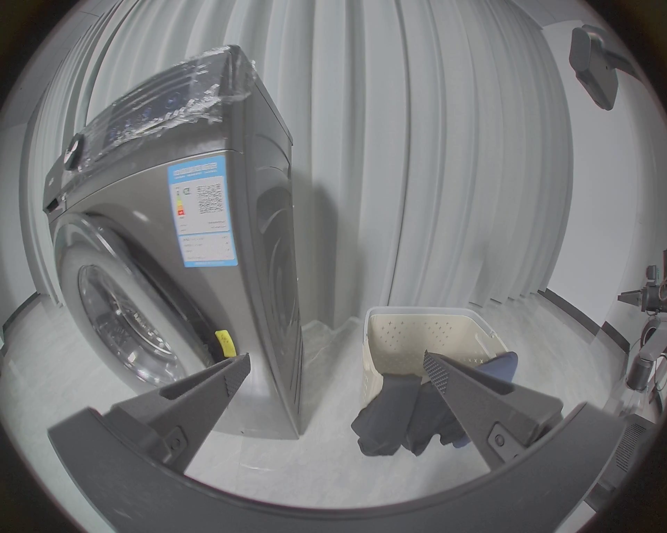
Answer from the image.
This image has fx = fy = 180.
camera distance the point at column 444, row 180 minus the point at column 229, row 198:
57.7 cm
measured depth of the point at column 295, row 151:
59.3 cm
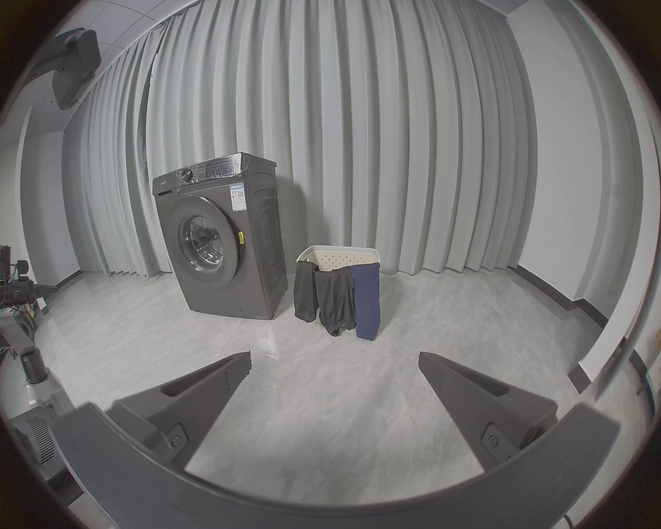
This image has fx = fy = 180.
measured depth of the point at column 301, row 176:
113.1 cm
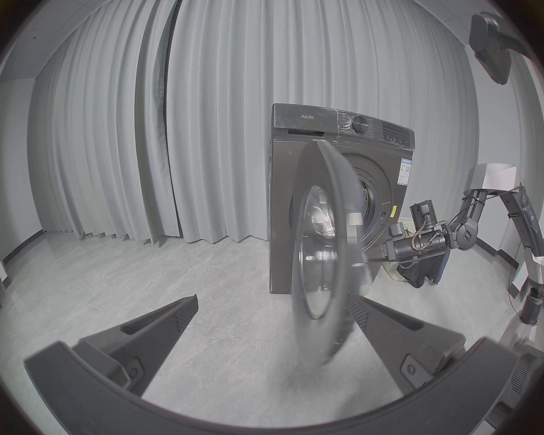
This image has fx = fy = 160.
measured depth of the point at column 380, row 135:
45.7 cm
